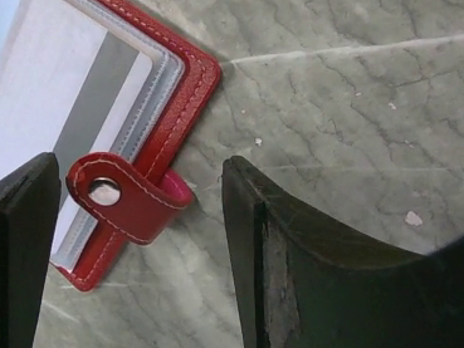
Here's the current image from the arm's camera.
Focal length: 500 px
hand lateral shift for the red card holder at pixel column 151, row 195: right 0.1 centimetres
